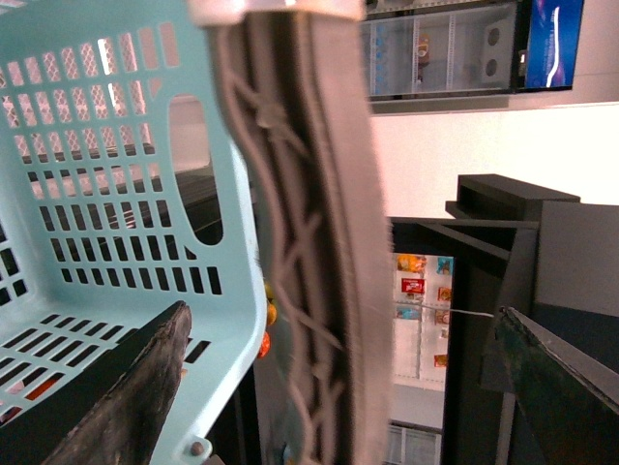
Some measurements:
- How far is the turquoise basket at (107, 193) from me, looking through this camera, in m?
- About 0.292 meters.
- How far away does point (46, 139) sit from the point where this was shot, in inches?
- I'd say 11.1 inches.
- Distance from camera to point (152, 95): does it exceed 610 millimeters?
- No
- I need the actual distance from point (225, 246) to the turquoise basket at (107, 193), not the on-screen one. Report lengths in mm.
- ~100 millimeters
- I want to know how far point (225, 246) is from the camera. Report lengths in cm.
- Close to 28.8 centimeters.
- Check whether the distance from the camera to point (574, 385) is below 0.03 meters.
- No
